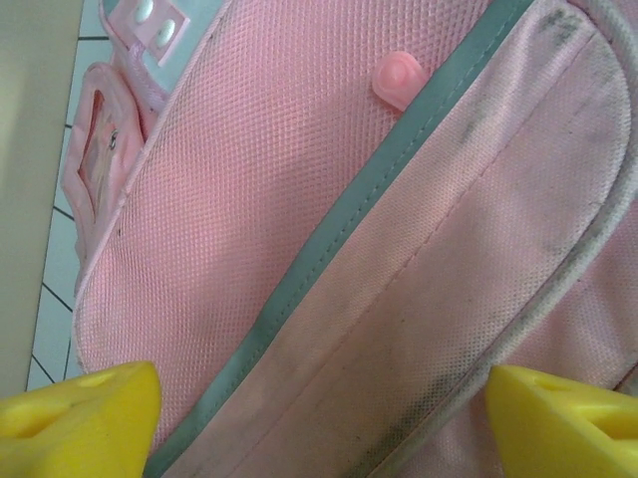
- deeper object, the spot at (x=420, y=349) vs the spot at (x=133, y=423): The spot at (x=420, y=349)
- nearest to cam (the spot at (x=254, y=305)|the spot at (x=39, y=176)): The spot at (x=254, y=305)
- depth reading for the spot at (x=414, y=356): 10.5 centimeters
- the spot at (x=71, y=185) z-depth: 30.3 centimeters
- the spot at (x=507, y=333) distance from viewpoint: 9.2 centimeters
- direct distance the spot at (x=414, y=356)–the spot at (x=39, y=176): 51.3 centimeters
